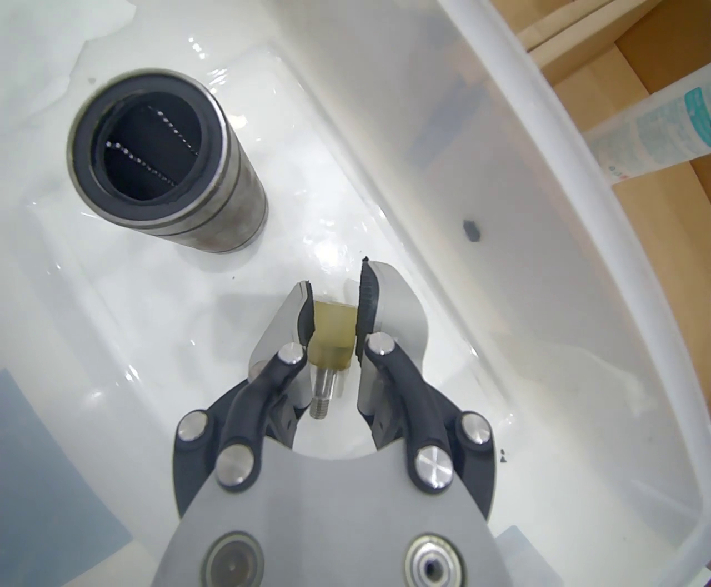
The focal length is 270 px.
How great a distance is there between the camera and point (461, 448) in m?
0.065

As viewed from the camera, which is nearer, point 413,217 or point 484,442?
point 484,442

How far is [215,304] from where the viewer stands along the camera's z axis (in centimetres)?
14.8

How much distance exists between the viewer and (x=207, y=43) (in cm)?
14.5

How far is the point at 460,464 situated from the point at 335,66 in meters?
0.176

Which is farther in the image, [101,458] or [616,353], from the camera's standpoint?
[101,458]

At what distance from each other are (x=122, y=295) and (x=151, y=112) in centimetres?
10.3

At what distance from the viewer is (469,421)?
0.229ft

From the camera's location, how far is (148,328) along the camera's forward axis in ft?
0.474

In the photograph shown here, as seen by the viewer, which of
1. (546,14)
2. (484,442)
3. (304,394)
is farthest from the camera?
(546,14)

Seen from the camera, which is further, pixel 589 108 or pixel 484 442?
pixel 589 108

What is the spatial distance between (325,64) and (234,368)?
0.174m

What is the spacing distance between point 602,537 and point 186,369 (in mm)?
312

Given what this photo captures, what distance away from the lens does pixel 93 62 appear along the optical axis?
0.142 m

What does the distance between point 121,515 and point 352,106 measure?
0.884 feet

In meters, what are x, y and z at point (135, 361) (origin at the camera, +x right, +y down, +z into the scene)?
(-0.115, 0.043, 0.144)

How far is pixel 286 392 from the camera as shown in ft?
0.266

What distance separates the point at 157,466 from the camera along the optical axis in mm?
144

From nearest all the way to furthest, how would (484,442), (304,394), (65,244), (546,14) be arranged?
(484,442) → (304,394) → (65,244) → (546,14)

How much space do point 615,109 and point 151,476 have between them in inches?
15.09

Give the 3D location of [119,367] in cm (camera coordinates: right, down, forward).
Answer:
(-12.4, 4.7, 14.3)

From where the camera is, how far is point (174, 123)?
95 millimetres

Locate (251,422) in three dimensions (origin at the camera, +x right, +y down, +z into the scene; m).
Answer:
(-0.023, 0.035, 0.066)
